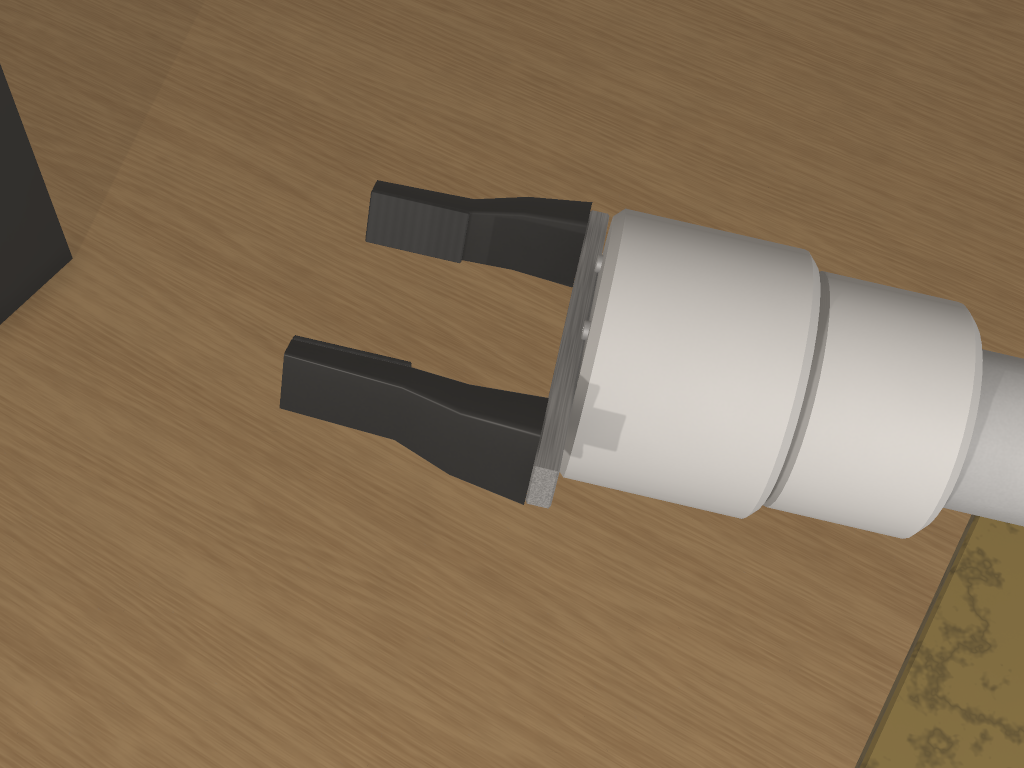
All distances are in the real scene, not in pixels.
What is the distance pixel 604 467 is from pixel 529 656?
1.207m

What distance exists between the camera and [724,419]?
0.310 metres

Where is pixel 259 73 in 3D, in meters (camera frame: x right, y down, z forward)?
(-0.403, -0.495, 2.070)

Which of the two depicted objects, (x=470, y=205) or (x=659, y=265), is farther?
(x=470, y=205)

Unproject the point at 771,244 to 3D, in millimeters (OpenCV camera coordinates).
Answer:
(66, -36, 332)

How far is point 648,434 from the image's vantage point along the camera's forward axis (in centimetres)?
31.4

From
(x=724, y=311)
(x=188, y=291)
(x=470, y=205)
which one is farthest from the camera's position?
(x=188, y=291)

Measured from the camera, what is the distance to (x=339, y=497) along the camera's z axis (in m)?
1.614

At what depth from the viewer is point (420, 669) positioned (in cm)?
148.4

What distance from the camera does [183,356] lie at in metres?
1.736

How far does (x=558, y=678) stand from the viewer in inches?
58.33

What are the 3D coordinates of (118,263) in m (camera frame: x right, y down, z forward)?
(-0.555, -0.170, 1.829)

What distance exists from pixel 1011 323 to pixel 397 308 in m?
0.854

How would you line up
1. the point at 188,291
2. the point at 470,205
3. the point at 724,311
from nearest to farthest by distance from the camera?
the point at 724,311
the point at 470,205
the point at 188,291

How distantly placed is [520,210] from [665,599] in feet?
4.003

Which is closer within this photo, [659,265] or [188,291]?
[659,265]

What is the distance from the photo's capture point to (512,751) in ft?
4.692

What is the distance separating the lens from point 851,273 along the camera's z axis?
185.4 centimetres

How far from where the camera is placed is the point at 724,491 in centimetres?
32.3

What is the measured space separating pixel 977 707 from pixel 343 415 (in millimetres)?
370

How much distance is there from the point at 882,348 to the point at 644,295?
59mm

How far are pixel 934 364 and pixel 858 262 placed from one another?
5.287 ft

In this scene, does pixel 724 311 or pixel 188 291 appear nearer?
pixel 724 311
